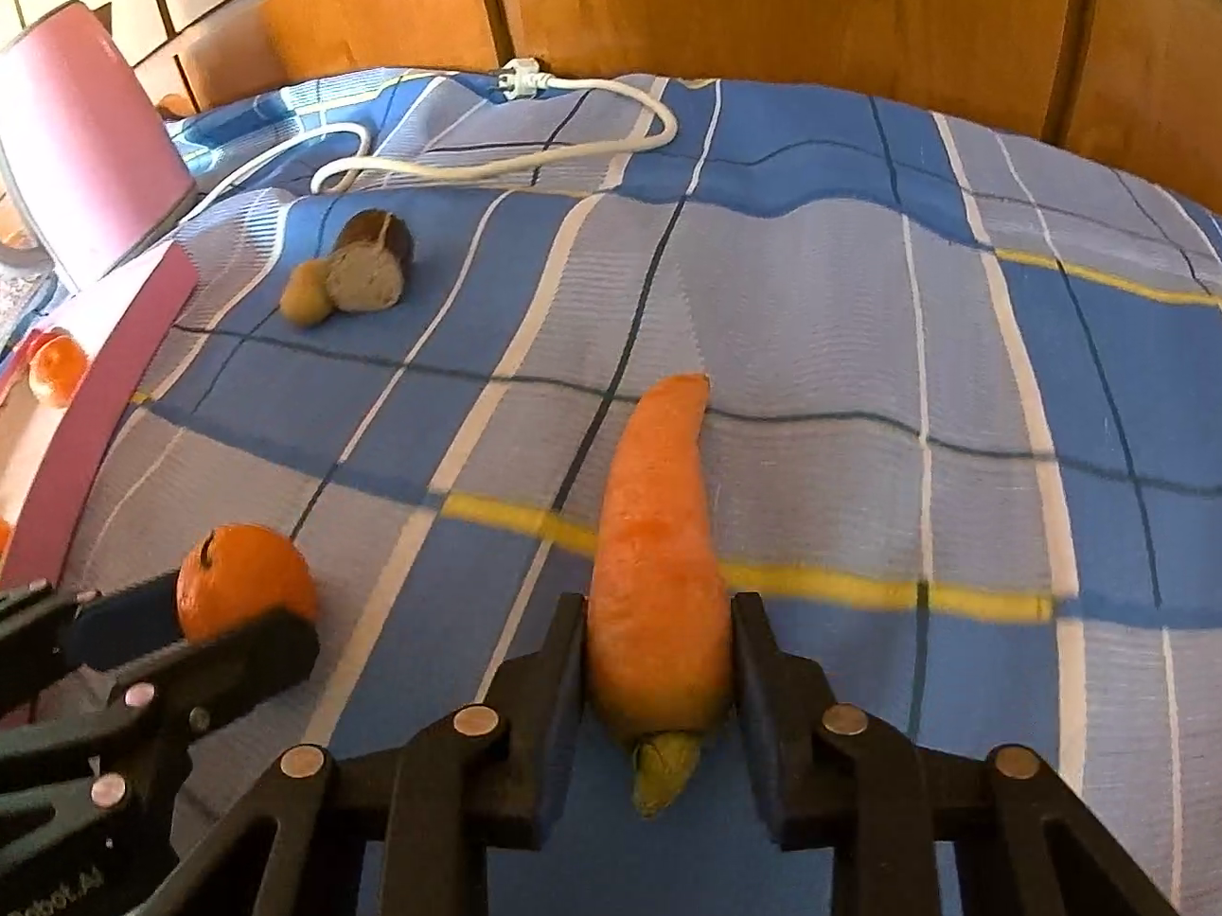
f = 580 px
In the picture, would the small brown fruit at column 304, row 299 be moved right or left to get to the carrot? Format: JSON
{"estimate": "right"}

Find the blue checked cloth at column 999, row 372 in the image. Is the carrot to the right or left of it? Format: JSON
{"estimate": "left"}

With respect to the camera, is the carrot moved farther or closer when it's brought to the small brown fruit at column 304, row 299? Format: JSON
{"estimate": "farther"}

Quick one: the carrot narrower than 6.1 cm? Format: JSON
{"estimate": true}

